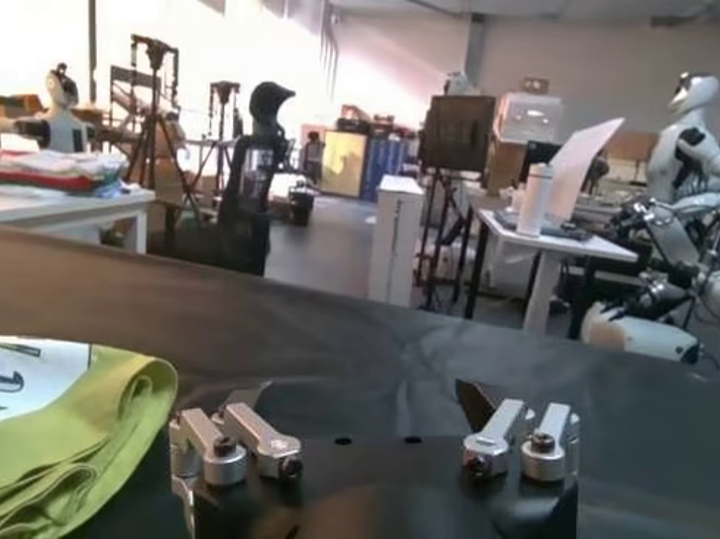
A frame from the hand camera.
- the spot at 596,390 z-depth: 0.48 m
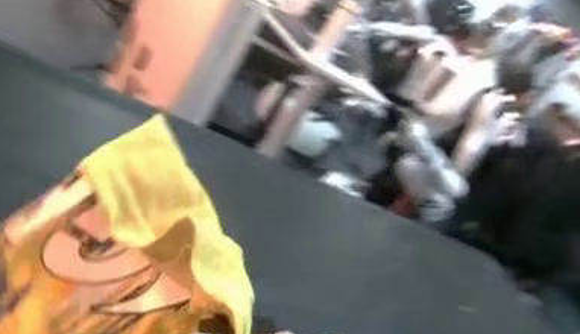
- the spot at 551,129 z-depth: 3.22 m
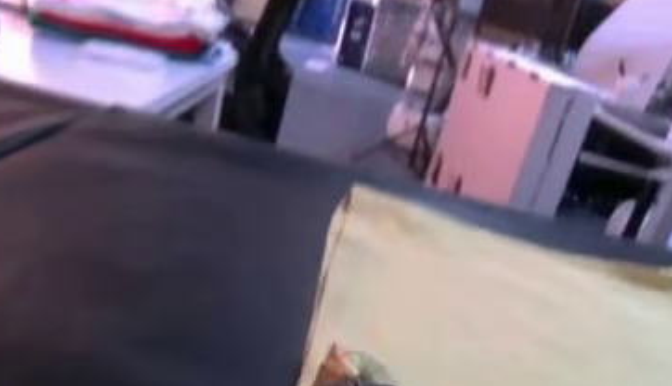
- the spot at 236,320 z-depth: 0.37 m
